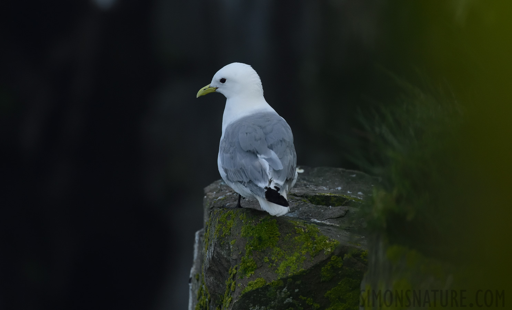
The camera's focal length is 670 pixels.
Under 76 centimeters from the camera, the white seabird? Yes or no?
no
What distance separates point x=459, y=184 from the camera, in centimetres? Round it. Digits only.
88
Quick check: how far is point x=494, y=143 from the white seabird at x=254, y=141, in centimetres? Round it. Digits only.
46
